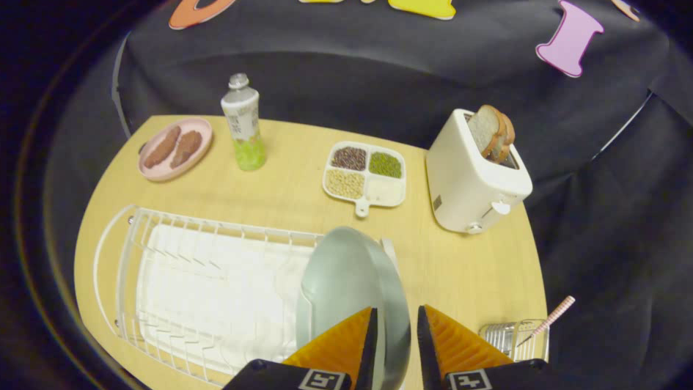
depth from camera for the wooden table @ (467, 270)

16.1 inches.

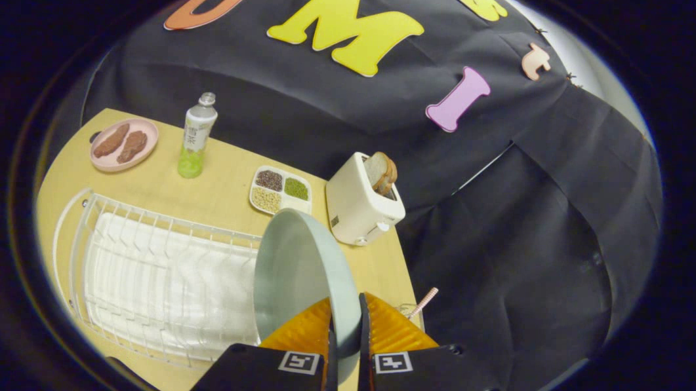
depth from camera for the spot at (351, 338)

3.4 inches.

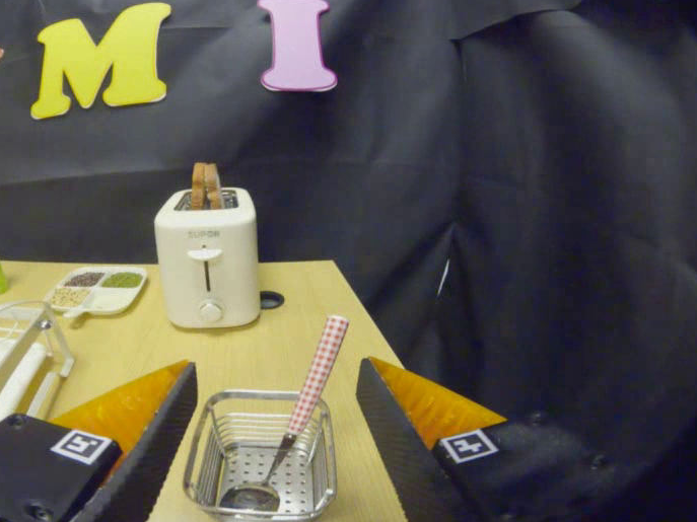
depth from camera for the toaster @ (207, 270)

14.7 inches.

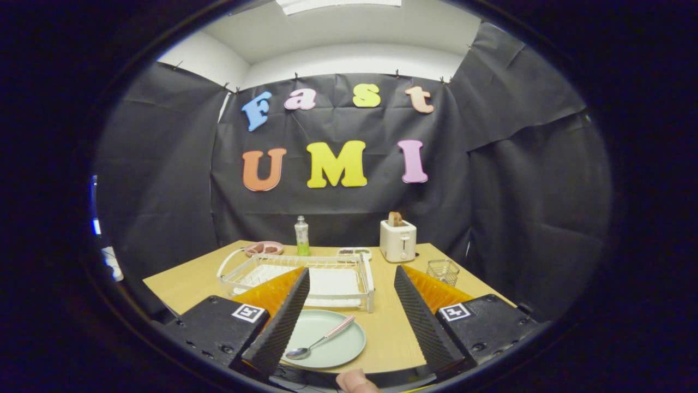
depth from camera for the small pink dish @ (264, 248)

33.3 inches.

